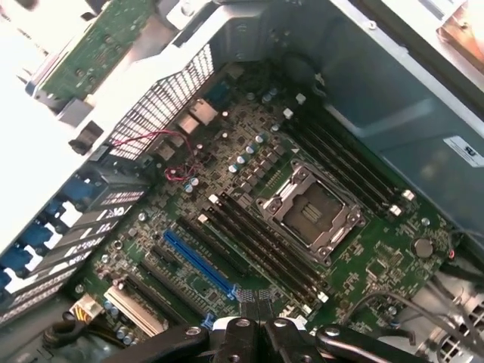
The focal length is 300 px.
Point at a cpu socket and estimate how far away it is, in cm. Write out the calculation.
Position in the image: (310, 208)
Edges: (281, 187), (343, 238)
Apparent size = √((343 - 281)² + (238 - 187)²) = 80 px
True size ≈ 8.5 cm
Distance = focal length × true size / apparent size = 300 × 8.5 / 80 = 31.9 cm
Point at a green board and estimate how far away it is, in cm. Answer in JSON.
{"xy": [375, 259], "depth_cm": 31.6}
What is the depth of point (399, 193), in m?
0.307
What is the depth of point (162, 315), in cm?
30.8
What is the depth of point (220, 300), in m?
0.313
